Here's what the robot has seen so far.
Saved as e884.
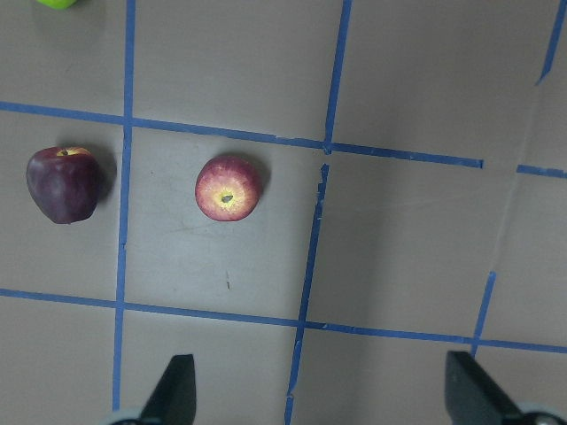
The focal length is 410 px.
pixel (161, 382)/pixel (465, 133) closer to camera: pixel (161, 382)
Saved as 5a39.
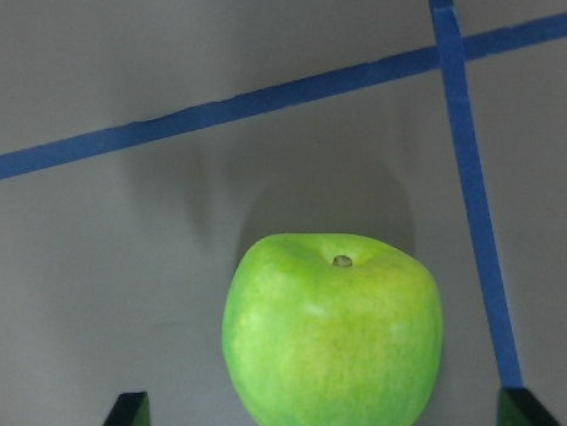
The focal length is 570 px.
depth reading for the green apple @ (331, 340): 7.2in
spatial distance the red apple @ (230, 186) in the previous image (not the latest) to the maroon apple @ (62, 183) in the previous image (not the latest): 7.0in
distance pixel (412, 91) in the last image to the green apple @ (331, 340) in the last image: 4.4in
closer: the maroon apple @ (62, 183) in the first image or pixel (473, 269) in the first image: the maroon apple @ (62, 183) in the first image
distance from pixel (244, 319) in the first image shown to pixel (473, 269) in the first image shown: 12.2in
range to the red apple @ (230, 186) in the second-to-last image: 17.4in
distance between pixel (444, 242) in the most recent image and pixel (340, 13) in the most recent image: 4.2in
